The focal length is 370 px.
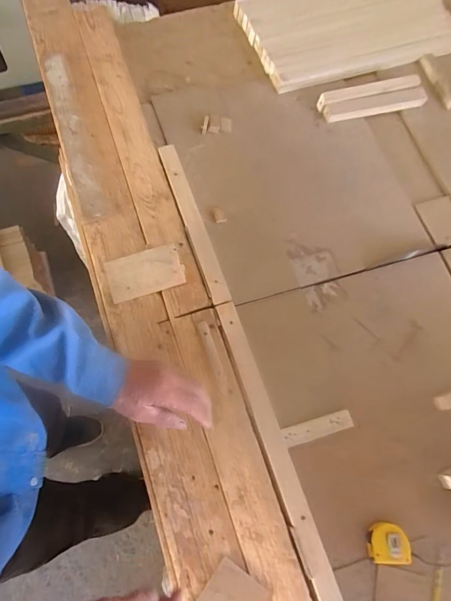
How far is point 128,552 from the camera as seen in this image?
1115mm

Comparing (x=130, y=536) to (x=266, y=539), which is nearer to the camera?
(x=266, y=539)

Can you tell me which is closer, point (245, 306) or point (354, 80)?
point (245, 306)

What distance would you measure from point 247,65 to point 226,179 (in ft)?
1.028

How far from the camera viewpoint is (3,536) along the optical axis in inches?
17.76

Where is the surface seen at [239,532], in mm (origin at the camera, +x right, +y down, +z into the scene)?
(14, 337, 516)

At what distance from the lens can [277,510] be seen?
1.729ft

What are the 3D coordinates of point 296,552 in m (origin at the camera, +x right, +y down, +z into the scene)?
(0.093, 0.355, 0.512)

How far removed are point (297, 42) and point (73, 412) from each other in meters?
1.261

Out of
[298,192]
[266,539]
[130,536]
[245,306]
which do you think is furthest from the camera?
[130,536]

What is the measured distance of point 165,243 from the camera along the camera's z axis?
2.147 feet

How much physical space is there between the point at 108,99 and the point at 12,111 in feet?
0.948

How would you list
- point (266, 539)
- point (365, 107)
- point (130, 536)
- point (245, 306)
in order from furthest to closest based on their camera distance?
point (130, 536) → point (365, 107) → point (245, 306) → point (266, 539)

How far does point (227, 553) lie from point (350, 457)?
10.00 inches

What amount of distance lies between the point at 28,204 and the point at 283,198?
49.46 inches

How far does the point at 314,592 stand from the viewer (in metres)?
0.501

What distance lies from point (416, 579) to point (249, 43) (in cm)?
106.2

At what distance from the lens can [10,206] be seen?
150.6 cm

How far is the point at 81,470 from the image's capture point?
3.833 ft

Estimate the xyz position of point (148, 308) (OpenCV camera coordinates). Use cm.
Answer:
(-14.0, 1.7, 61.6)

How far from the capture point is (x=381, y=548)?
21.71 inches

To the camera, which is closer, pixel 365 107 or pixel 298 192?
pixel 298 192

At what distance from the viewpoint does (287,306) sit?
0.691 metres
